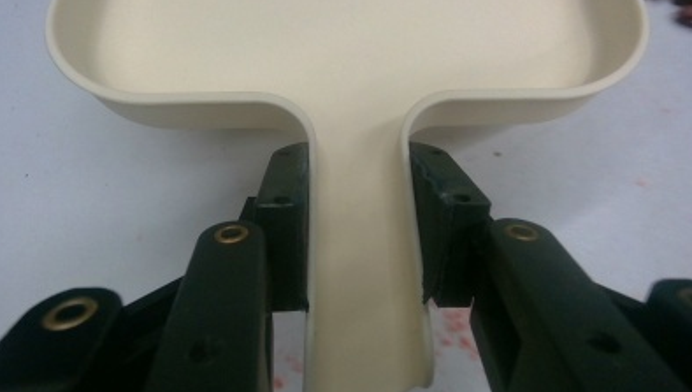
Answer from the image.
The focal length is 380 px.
Question: Let me know the depth of the spot at 30,69.
Answer: Close to 176 mm.

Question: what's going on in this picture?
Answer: a black two-jaw gripper is holding a cream plastic piece with raised edges, which looks like a dustpan, over a pale surface with some reddish marks.

Question: Which has the lower depth value, the spot at 106,211 or the cream plastic dustpan at 352,166?
Answer: That's the cream plastic dustpan at 352,166.

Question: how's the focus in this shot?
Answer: a bit soft and grainy

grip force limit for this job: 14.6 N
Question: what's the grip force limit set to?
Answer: the grip force limit is 14.6 N.

Question: distance from camera to the spot at 39,204?
Answer: Roughly 155 mm from the viewpoint.

Question: the depth at the spot at 382,370?
Answer: Depth: 90 mm.

